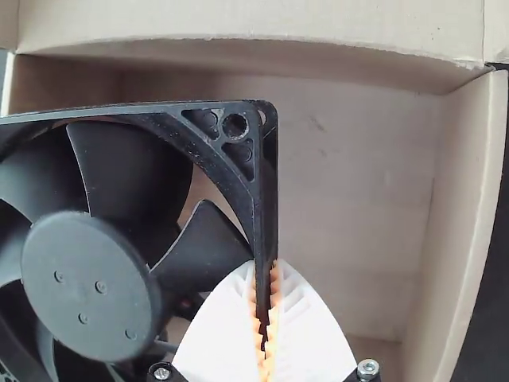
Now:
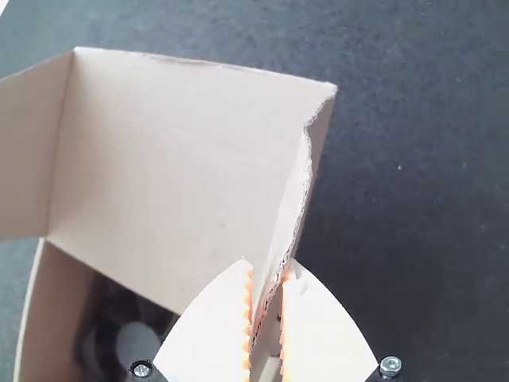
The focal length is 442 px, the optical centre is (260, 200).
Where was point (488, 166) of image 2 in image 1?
out of view
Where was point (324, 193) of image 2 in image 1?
out of view
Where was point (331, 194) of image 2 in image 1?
out of view
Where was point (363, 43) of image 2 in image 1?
out of view
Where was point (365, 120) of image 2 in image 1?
out of view
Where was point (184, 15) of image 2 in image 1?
out of view
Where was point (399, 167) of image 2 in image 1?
out of view
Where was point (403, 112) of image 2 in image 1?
out of view
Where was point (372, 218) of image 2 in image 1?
out of view
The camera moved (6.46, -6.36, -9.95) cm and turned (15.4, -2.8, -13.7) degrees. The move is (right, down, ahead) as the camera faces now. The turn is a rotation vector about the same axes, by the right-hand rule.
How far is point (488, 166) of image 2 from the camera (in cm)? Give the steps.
In image 1: out of view, so can't triangulate
Depth by eye ≈ 26.2 cm
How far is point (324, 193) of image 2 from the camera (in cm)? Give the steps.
In image 1: out of view, so can't triangulate
Depth by eye ≈ 29.7 cm
